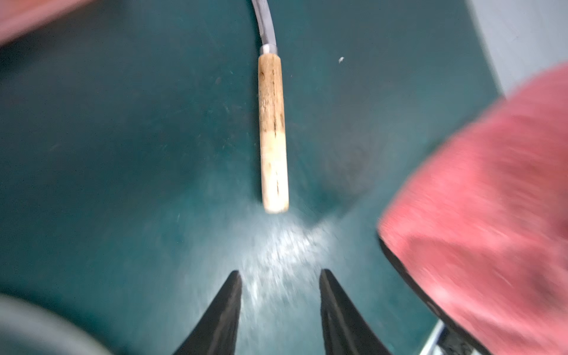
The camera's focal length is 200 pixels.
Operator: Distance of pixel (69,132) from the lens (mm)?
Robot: 132 millimeters.
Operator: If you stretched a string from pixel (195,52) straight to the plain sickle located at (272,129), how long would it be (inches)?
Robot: 3.3 inches.
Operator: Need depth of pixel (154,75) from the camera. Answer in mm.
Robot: 150 millimeters.
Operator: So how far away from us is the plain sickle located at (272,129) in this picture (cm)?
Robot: 16.4 centimeters.
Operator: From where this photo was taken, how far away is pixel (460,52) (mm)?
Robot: 299 millimeters.
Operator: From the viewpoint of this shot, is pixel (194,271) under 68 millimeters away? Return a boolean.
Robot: False
